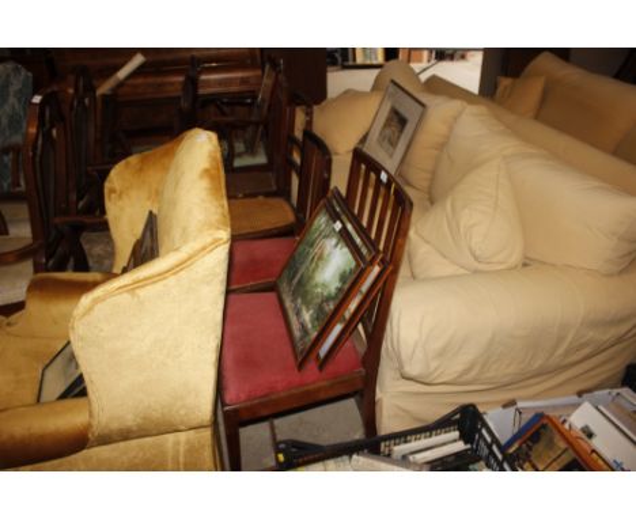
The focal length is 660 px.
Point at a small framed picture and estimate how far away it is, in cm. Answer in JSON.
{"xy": [363, 285], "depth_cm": 165.6}
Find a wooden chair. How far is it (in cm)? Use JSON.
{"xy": [272, 348], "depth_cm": 176.7}
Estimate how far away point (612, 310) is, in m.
1.848
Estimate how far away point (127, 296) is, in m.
1.352
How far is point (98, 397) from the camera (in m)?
1.482
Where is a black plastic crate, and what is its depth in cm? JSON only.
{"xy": [385, 442], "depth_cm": 178.5}
